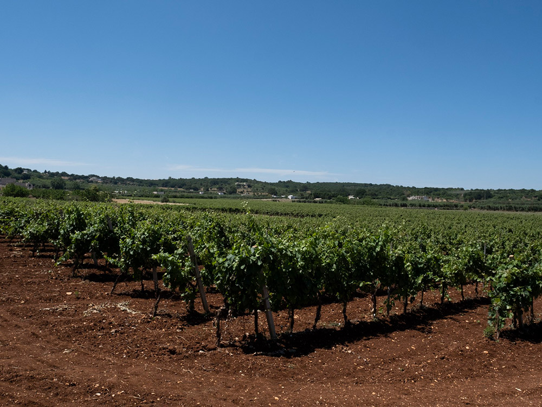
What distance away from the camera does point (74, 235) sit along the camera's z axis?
37.4ft

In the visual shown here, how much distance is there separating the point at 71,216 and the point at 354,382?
42.5ft

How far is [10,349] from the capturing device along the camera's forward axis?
18.7 feet

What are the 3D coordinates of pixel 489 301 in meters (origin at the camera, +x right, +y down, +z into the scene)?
(6.94, 3.10, 10.39)

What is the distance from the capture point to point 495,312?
7.03m

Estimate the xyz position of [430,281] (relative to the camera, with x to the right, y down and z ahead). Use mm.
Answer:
(4707, 2293, 9656)

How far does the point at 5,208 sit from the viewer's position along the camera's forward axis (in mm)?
22156

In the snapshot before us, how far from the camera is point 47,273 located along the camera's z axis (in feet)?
39.9

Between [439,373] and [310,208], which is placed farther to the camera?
[310,208]

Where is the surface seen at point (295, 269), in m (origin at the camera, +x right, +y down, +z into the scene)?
(0.51, 1.35, 6.72)

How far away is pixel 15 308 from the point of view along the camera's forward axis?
7.96 meters

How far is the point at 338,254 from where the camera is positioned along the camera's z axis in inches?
299

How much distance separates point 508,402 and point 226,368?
4.09 meters

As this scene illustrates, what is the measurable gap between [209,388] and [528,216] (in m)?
61.9

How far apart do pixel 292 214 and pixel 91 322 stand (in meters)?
56.1

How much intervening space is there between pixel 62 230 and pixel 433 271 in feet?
44.3

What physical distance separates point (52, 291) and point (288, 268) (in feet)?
24.7

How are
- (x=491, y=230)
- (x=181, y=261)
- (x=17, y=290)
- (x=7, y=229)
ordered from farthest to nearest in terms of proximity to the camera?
(x=491, y=230), (x=7, y=229), (x=17, y=290), (x=181, y=261)

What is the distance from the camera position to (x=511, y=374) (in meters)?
5.53

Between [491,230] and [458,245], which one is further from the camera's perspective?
[491,230]

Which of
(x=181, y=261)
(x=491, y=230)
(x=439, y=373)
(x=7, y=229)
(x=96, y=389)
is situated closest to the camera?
(x=96, y=389)

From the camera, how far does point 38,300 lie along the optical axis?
871 cm

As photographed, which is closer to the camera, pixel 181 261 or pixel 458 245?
pixel 181 261
